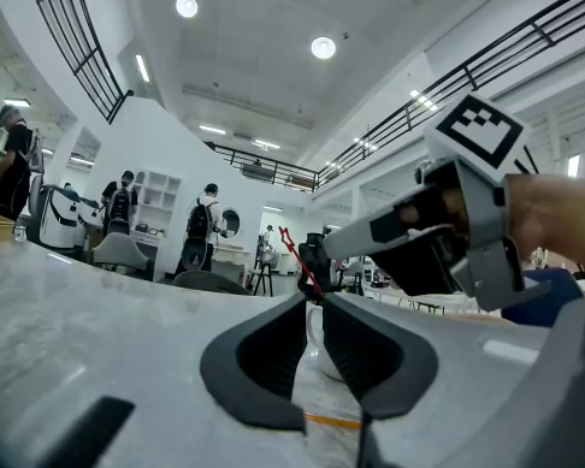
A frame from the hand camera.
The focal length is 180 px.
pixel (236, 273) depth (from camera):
3.6 meters
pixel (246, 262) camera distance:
3.5 meters
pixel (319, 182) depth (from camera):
6.4 meters
